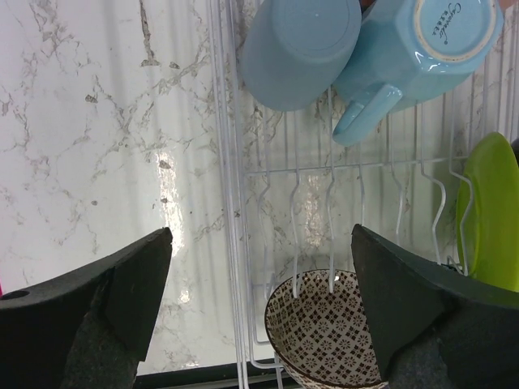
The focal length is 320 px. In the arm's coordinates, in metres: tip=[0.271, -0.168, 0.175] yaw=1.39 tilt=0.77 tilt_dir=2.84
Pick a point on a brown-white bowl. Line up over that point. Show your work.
Brown-white bowl: at (324, 332)
Where the gripper would land: (242, 196)
Offset right in the picture ≈ 0.074 m
Offset up in the picture ≈ -0.127 m
Picture right, in the arm's axes = (cos(yaw), sin(yaw)) = (cos(1.39), sin(1.39)) = (0.180, 0.984)
Picture up, in the arm's axes = (-sin(yaw), cos(yaw)) = (-0.984, 0.180)
Move = offset right · picture right + offset up · picture up = 0.074 · (0.180, 0.984) + (-0.127) · (-0.984, 0.180) = (0.138, 0.050) m
Target = tip + move = (0.271, -0.168) + (0.138, 0.050) = (0.409, -0.118) m
Distance to move = √(0.138² + 0.050²) = 0.147 m
Lined up to begin with (within 0.02 m)? 0.147 ≥ 0.02, so no
